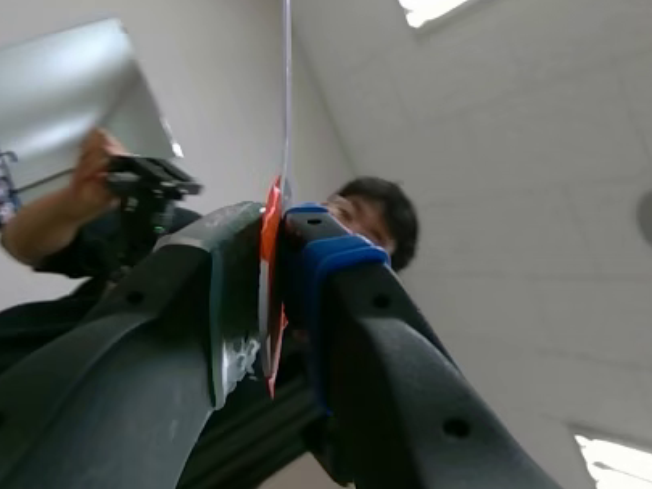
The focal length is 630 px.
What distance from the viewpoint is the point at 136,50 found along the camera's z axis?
2264mm

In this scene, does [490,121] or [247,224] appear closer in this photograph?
[247,224]

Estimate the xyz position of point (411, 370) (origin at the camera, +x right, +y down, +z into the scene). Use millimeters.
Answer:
(10, 15, 74)

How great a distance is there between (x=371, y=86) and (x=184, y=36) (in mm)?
734

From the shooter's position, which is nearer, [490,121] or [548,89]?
[548,89]

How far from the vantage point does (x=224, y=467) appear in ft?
2.34

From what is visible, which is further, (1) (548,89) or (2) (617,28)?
(1) (548,89)

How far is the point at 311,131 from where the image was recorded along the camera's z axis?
100.95 inches

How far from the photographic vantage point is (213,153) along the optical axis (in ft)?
7.94

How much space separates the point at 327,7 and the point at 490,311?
1226 mm

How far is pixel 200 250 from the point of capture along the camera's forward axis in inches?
3.93

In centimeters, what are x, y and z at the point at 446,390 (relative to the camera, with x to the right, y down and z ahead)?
(1.4, 1.6, 7.2)

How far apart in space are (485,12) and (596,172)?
49.9cm

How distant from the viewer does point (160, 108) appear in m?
2.34

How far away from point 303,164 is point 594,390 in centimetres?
135.4

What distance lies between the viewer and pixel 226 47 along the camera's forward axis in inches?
94.05

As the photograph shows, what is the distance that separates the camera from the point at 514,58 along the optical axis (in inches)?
62.27
